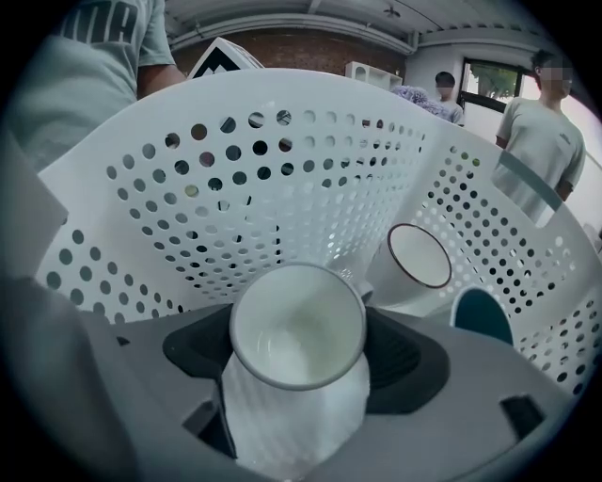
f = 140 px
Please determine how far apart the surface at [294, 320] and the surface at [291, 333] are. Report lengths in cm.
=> 0.9 cm
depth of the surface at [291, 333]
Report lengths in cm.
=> 8.0 cm
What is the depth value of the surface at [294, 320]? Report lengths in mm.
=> 85 mm
